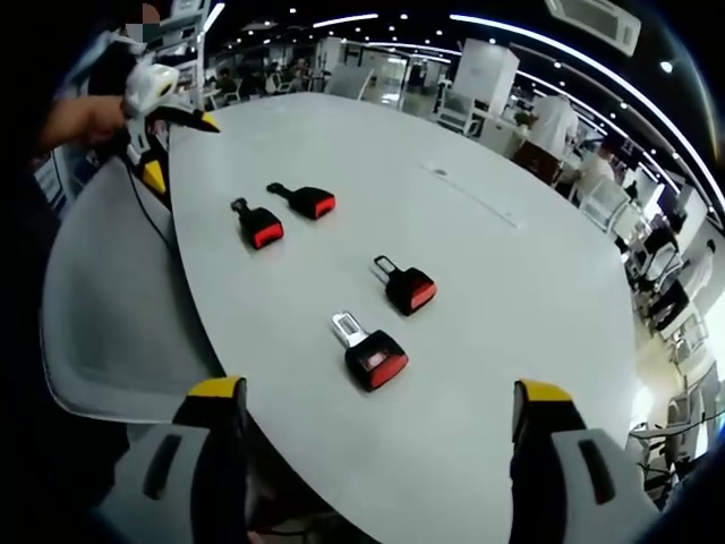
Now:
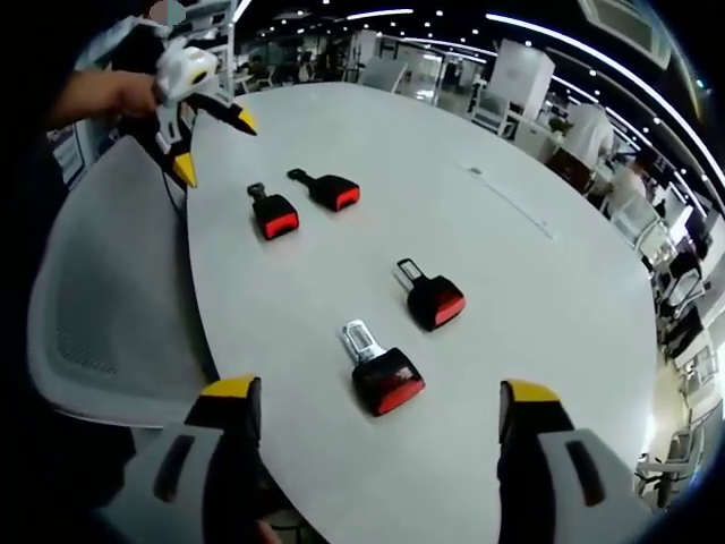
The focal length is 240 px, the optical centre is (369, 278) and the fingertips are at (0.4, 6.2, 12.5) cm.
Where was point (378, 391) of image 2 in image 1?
[369, 369]
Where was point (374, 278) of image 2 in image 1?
[354, 274]
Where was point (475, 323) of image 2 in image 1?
[448, 306]
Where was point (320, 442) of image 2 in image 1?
[322, 419]
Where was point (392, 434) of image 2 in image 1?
[385, 407]
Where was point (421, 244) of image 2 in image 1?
[394, 242]
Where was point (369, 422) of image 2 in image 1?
[363, 396]
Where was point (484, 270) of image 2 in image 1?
[452, 261]
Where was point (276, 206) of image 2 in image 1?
[261, 218]
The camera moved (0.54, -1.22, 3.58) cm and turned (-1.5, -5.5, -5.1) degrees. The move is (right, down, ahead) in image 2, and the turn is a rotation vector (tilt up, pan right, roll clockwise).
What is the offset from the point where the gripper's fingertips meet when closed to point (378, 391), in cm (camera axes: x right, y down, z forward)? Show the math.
Same point in image 1: (369, 369)
Lens distortion: too large to triangulate
Depth ≈ 17.3 cm
Right of the camera ≈ 0.7 cm
Down from the camera ≈ 8.9 cm
Offset = (right, down, depth) - fingertips = (0.7, 8.9, 17.3) - (0.4, 6.2, 12.5) = (0.3, 2.7, 4.8) cm
Between the fingers? no
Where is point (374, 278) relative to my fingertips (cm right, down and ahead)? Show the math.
Same point in image 1: (354, 274)
Lens distortion: too large to triangulate
Depth ≈ 26.9 cm
Right of the camera = (x - centre x) × depth / focal length = (374 - 369) × 26.9 / 240 = 0.6 cm
Down from the camera = (y - centre y) × depth / focal length = (278 - 278) × 26.9 / 240 = 0.0 cm
Offset = (right, down, depth) - fingertips = (0.6, 0.0, 26.9) - (0.4, 6.2, 12.5) = (0.2, -6.2, 14.4) cm
Between the fingers? no
